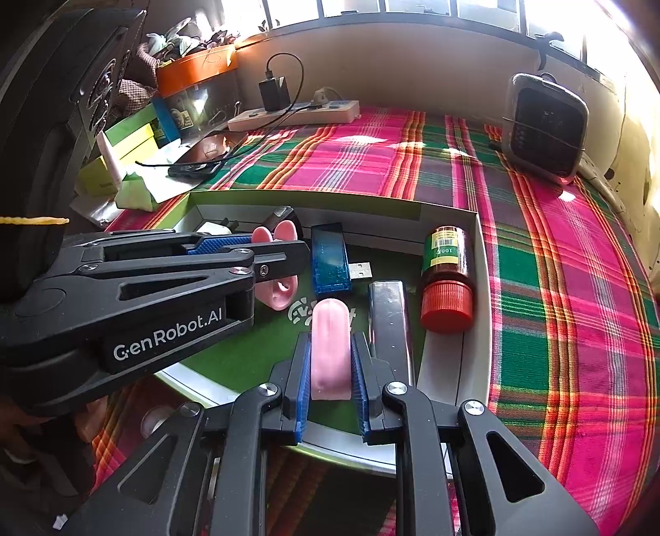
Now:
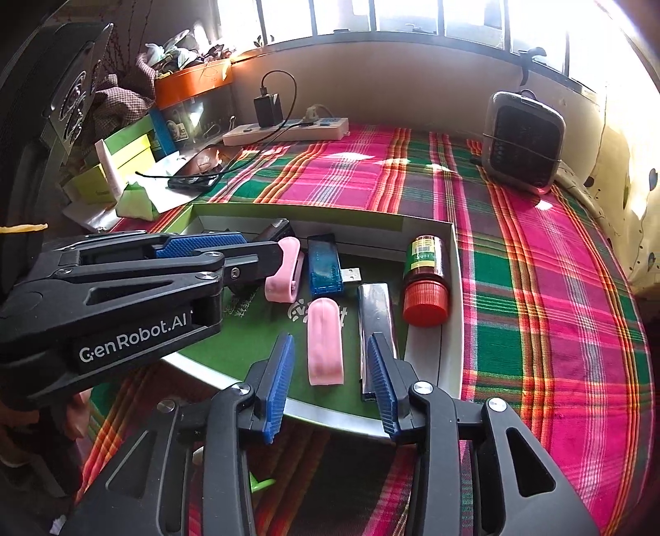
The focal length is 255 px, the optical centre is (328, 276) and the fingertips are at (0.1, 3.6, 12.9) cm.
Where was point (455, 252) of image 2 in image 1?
[480, 246]
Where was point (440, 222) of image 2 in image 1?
[462, 211]
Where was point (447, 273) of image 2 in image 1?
[471, 271]
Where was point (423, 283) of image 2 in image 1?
[445, 283]
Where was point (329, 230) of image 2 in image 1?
[337, 218]
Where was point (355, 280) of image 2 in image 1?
[365, 276]
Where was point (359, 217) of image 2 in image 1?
[372, 204]
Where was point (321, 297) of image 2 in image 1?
[328, 297]
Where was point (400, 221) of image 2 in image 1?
[417, 208]
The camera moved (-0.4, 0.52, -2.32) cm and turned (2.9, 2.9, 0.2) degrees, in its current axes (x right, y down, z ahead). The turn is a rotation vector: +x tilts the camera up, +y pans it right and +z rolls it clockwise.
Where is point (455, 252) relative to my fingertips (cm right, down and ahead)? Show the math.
Same point in image 1: (480, 246)
Lens distortion: too large to triangulate
Depth ~ 15.0 cm
Right of the camera ~ 8.3 cm
Down from the camera ~ -1.6 cm
Offset = (right, down, depth) - fingertips = (8.3, -1.6, 15.0) - (0.1, 3.6, 12.9) = (8.2, -5.2, 2.1) cm
Between the fingers? no
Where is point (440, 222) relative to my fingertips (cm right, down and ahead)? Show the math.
Same point in image 1: (462, 211)
Lens distortion: too large to triangulate
Depth ~ 16.8 cm
Right of the camera ~ 8.1 cm
Down from the camera ~ -3.9 cm
Offset = (right, down, depth) - fingertips = (8.1, -3.9, 16.8) - (0.1, 3.6, 12.9) = (8.0, -7.5, 3.9) cm
Between the fingers? no
